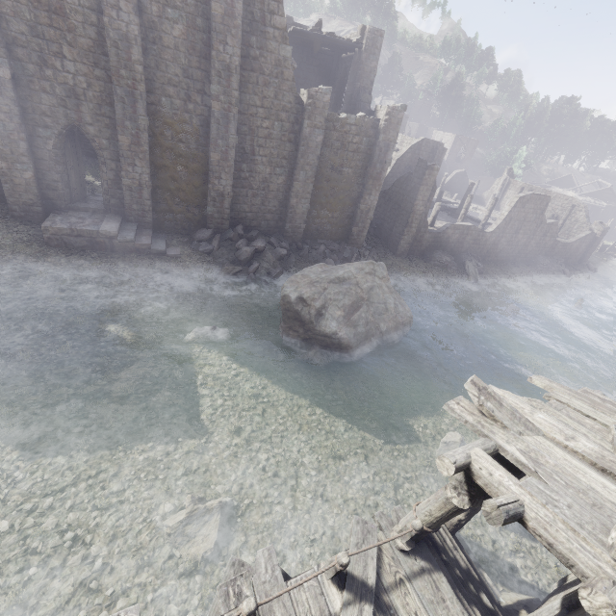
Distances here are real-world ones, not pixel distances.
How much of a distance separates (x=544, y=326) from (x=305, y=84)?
87.5 ft

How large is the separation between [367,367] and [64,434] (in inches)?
449

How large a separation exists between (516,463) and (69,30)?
2076cm

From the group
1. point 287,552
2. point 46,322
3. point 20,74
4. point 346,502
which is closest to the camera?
point 287,552

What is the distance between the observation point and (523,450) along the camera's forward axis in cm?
486

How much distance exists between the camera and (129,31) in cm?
1309

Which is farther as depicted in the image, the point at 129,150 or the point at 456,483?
the point at 129,150

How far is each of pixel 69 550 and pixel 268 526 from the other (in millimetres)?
4370

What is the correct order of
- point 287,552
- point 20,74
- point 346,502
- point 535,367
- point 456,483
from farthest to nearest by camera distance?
point 535,367 > point 20,74 > point 346,502 > point 287,552 > point 456,483

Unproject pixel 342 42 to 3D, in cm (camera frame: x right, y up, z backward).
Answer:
(223, 1727, -2006)

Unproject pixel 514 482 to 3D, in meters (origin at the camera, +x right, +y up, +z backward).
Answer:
(2.87, -2.43, -4.28)

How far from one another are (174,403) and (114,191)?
12652 mm

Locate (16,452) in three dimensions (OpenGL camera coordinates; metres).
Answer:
(-7.67, -3.82, -8.12)

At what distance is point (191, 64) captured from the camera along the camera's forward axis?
14.6 m

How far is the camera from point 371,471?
32.8 feet

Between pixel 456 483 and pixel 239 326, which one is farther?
pixel 239 326

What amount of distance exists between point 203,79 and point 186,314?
11536 mm

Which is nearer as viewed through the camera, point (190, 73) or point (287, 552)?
point (287, 552)

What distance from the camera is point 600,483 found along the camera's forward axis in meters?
4.45

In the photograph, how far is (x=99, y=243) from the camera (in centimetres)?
1553

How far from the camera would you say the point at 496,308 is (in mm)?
24141

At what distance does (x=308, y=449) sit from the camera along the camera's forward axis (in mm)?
10164

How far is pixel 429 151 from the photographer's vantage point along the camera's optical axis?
32.9 metres
